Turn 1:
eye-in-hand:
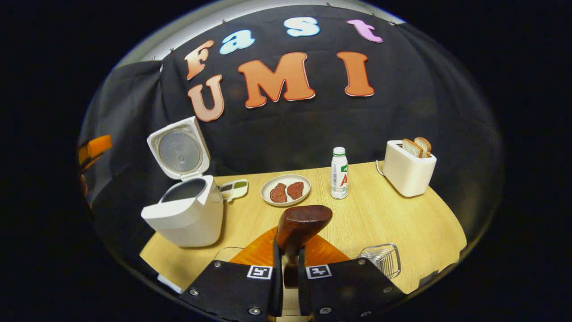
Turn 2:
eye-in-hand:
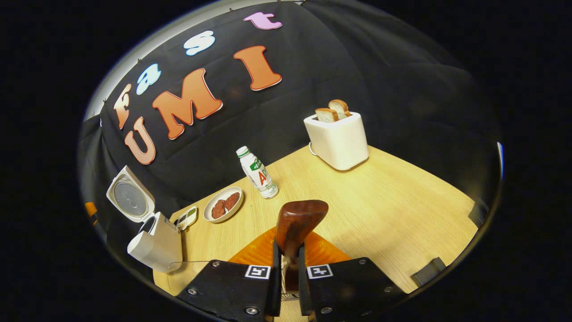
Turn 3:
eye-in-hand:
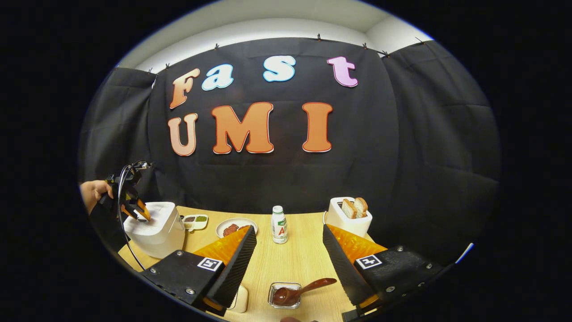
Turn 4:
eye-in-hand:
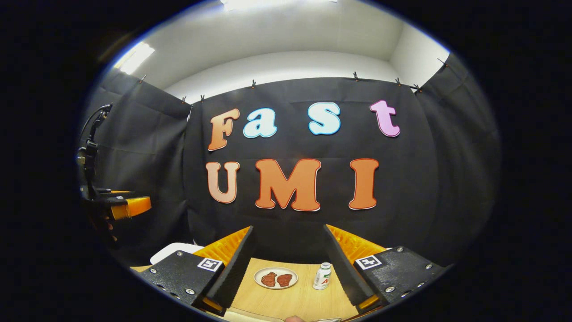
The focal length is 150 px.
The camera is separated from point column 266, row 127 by 30.9 inches.
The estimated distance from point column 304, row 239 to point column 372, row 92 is 42.1 inches.
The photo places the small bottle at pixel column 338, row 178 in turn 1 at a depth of 16.6 inches.
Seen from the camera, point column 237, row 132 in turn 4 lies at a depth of 32.7 inches.
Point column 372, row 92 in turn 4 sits 26.3 inches from the camera.
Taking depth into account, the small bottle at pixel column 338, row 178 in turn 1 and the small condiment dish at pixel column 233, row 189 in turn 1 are 18.9 inches apart.
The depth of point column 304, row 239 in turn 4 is 26.6 inches.
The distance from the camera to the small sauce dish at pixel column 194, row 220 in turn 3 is 24.4 inches.
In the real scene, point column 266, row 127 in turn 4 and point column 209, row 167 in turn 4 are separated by 18.7 inches, point to point.
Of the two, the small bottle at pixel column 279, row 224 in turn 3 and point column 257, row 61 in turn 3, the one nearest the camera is the small bottle at pixel column 279, row 224 in turn 3.
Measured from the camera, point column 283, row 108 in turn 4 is 30.6 inches away.
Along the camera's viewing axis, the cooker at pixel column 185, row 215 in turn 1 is 10.1 inches out.
